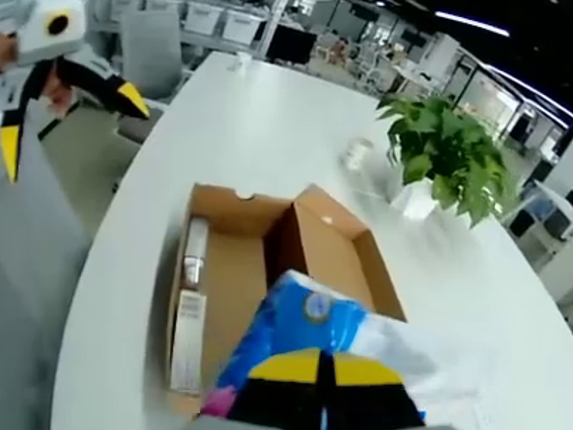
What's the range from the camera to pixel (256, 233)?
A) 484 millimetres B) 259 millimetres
A
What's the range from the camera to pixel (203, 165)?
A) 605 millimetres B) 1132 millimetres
A
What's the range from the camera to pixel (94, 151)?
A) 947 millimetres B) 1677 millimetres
B
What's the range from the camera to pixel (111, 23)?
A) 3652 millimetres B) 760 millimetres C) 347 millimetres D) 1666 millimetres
D
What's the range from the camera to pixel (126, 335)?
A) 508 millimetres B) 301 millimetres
B
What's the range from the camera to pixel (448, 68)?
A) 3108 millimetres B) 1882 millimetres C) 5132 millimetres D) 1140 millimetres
C
